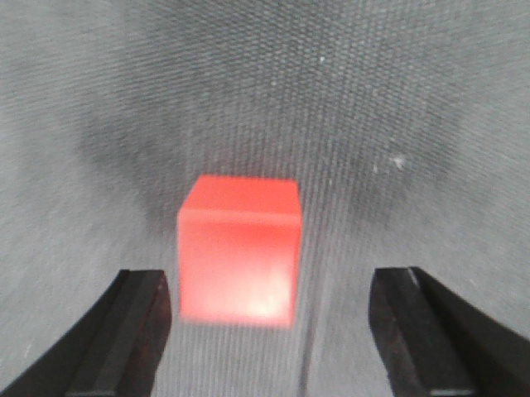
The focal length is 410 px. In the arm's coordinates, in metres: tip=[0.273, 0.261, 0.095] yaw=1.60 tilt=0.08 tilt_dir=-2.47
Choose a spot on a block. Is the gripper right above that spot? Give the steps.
Block: at (238, 252)
Where the gripper would land: (265, 287)
Error right in the picture ≈ -0.008 m
Error up in the picture ≈ 0.017 m
Picture right, in the arm's axes = (cos(yaw), sin(yaw)) = (cos(1.60), sin(1.60)) = (-0.029, 1.000)
Picture up, in the arm's axes = (-sin(yaw), cos(yaw)) = (-1.000, -0.029)
Move = error right × picture right + error up × picture up = -0.008 × (-0.029, 1.000) + 0.017 × (-1.000, -0.029) = (-0.017, -0.008) m
Goal = tip + move = (0.273, 0.261) + (-0.017, -0.008) = (0.256, 0.253) m
Distance to move = √((-0.017)² + (-0.008)²) = 0.019 m
Lined up (within 0.02 m)? 0.019 < 0.02, so yes
